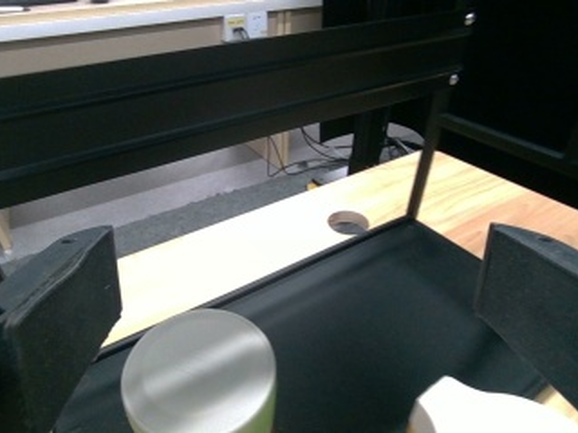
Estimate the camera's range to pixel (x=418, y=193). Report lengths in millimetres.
421 millimeters.
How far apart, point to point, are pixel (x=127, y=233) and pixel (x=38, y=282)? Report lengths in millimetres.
1586 millimeters.
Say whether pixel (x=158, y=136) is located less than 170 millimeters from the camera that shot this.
No.
